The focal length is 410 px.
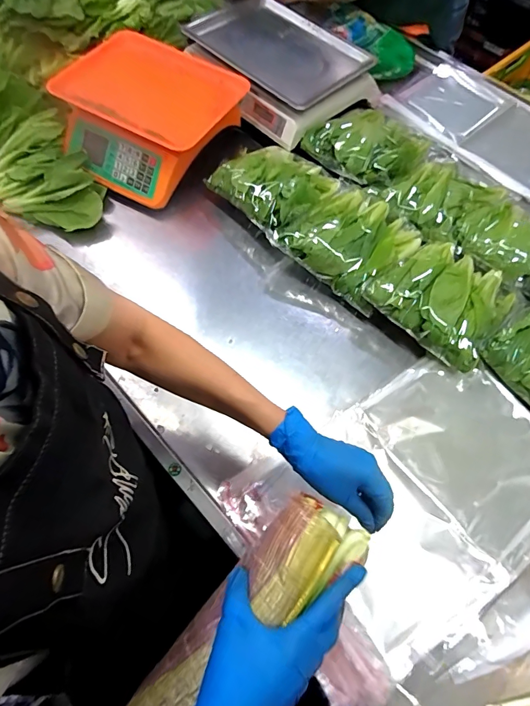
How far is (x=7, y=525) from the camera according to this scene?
22.6 cm

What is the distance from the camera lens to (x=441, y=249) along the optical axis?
68.4 cm

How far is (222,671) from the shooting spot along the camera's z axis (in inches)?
12.22

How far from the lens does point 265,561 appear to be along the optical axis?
36.5 cm

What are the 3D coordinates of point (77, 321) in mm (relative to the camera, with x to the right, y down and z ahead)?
(-158, -26, 348)

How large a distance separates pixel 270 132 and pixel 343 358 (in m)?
0.500

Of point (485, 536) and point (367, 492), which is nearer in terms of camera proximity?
point (367, 492)

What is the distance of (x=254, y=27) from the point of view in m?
0.921

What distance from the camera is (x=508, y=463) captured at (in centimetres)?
56.4

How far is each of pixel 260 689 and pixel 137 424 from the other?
34.2 cm

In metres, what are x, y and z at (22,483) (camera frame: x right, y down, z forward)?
(-0.141, 0.076, 0.239)

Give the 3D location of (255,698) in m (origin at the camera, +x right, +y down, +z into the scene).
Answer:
(-0.007, 0.254, 0.304)

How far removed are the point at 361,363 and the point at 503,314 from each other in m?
0.235

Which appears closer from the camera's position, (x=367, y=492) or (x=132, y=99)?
(x=367, y=492)

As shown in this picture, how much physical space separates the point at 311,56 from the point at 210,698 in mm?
1078

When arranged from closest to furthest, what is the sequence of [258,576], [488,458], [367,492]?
[258,576] < [367,492] < [488,458]

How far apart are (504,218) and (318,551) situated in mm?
653

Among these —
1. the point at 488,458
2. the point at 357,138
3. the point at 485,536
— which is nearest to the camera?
the point at 485,536

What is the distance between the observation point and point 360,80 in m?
0.844

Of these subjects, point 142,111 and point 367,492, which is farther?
point 142,111

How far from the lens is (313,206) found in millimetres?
726

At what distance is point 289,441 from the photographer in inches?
16.63

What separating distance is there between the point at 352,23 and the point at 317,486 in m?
1.235
